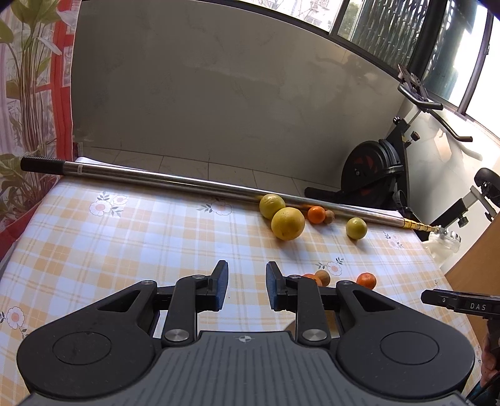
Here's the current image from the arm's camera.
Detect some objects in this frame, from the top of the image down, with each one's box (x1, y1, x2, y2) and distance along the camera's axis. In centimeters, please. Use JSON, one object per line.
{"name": "black exercise bike", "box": [304, 65, 500, 227], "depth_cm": 118.5}
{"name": "long metal pole", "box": [21, 156, 439, 232], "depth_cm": 39.1}
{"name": "small brown fruit", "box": [323, 210, 335, 224], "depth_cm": 46.8}
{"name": "small brown fruit", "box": [315, 270, 331, 287], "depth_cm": 33.2}

